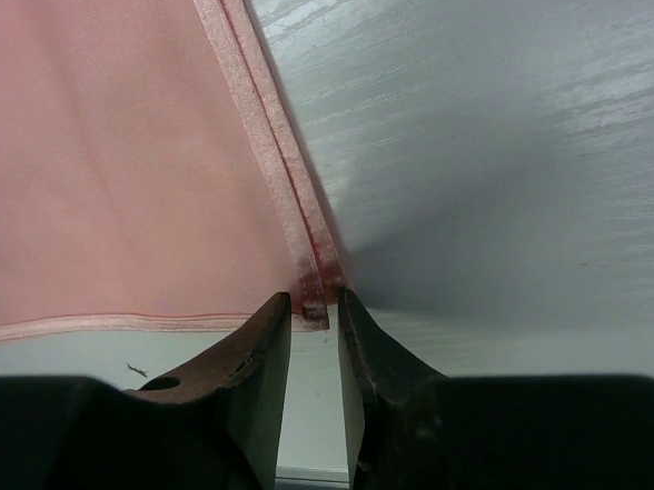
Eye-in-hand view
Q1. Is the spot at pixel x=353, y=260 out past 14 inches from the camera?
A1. no

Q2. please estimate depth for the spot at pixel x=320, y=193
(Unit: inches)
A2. 5.4 inches

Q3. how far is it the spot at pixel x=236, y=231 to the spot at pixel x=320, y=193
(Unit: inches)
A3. 1.4 inches

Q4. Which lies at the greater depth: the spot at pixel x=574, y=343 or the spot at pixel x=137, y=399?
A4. the spot at pixel x=574, y=343

